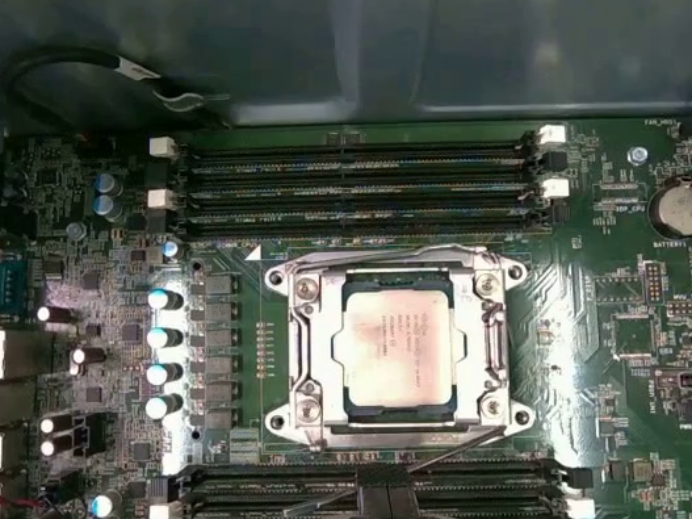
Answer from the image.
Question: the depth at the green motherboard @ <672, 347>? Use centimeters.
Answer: 19.8 cm

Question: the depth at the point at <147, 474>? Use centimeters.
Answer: 19.8 cm

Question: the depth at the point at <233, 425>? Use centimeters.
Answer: 19.7 cm

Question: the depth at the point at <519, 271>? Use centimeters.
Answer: 20.5 cm

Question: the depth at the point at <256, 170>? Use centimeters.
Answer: 21.3 cm

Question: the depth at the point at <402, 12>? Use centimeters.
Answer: 14.8 cm

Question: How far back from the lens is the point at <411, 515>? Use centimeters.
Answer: 12.2 cm

